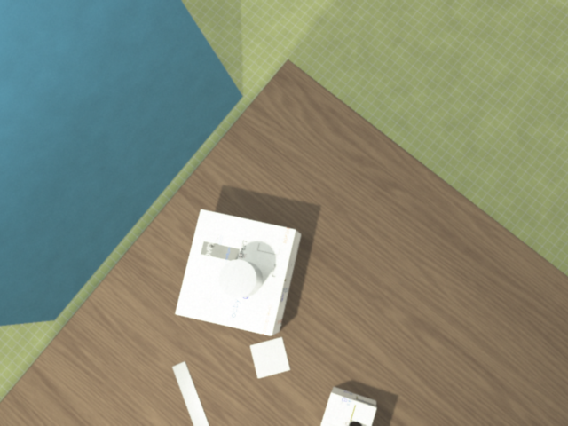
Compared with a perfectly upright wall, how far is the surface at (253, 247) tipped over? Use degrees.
90
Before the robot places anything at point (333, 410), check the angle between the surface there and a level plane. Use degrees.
0
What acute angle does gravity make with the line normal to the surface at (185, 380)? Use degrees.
1
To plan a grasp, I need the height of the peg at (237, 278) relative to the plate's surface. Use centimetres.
5.4
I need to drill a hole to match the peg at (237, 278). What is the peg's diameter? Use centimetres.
5.2
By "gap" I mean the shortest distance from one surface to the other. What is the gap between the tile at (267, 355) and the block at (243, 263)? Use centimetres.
0.9
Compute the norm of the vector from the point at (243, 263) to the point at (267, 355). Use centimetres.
19.1
